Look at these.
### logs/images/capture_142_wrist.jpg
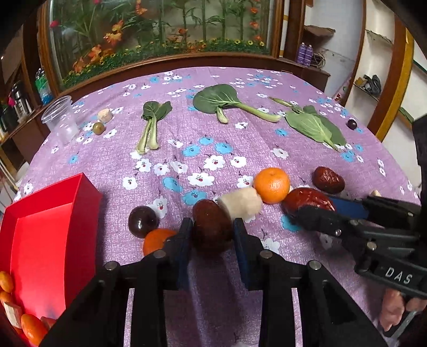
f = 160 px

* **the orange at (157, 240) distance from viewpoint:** 11 cm.
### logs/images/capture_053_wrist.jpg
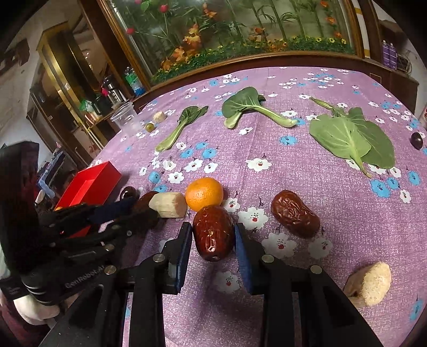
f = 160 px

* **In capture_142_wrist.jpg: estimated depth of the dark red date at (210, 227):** 11 cm.
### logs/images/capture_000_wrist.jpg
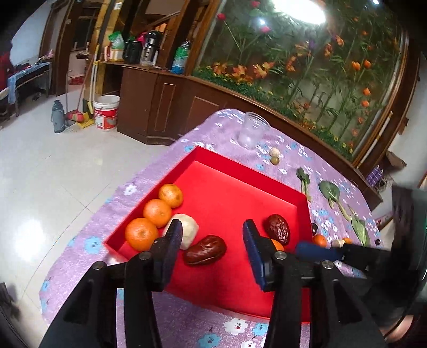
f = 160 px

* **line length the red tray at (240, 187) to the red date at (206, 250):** 16 cm.
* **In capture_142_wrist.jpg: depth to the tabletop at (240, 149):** 21 cm.
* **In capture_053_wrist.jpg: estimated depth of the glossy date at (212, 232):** 11 cm.
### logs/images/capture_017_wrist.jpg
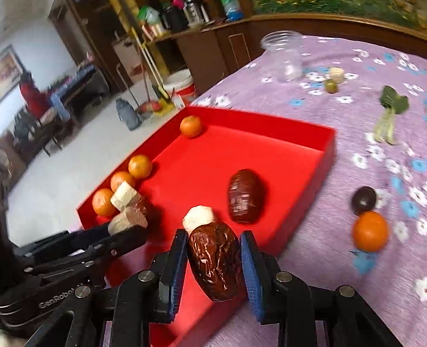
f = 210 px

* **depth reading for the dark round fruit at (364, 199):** 15 cm.
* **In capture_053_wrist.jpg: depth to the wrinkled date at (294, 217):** 11 cm.
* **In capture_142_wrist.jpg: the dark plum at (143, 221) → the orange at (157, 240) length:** 3 cm.
